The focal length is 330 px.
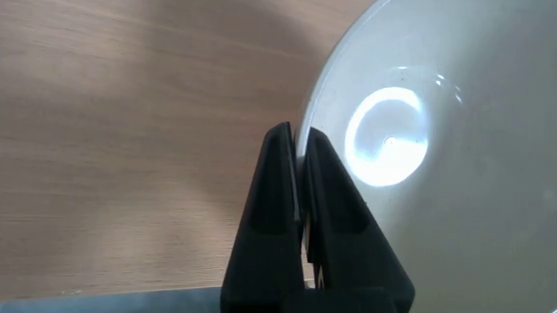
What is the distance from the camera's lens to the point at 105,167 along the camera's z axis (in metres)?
0.140

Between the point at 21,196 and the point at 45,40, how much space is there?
0.074 m

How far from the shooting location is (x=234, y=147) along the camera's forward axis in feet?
0.560

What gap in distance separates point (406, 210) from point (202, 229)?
99 mm

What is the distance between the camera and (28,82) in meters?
0.137

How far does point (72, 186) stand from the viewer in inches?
5.21

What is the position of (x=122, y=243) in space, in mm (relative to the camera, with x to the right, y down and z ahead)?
(-65, 36, 134)

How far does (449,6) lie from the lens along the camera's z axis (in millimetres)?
123

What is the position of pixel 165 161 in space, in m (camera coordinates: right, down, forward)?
(-0.054, 0.003, 0.153)

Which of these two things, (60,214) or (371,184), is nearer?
(60,214)

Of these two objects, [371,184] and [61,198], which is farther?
[371,184]

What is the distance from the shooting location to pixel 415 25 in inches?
5.04

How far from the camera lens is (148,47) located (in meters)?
0.168

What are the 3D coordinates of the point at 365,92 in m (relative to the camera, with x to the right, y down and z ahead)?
(0.039, -0.029, 0.146)

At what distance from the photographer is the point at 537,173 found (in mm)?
145

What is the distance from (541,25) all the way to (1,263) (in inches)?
8.68

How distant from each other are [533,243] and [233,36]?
0.601 feet

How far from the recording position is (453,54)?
0.464 feet

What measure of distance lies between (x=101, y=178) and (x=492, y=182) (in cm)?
17.8

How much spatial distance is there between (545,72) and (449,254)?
87 millimetres
